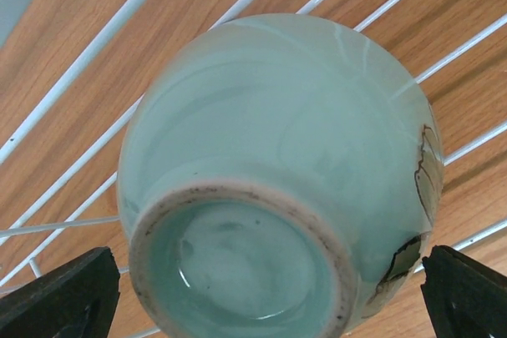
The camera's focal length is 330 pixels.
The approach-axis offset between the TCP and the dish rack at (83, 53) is 15.0 cm.
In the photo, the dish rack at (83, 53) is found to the left of the gripper.
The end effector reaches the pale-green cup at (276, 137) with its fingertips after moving 0.1 cm to the right, 4.2 cm up and 0.4 cm back.
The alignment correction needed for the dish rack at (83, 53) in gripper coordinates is 12.5 cm to the left and 3.7 cm up.
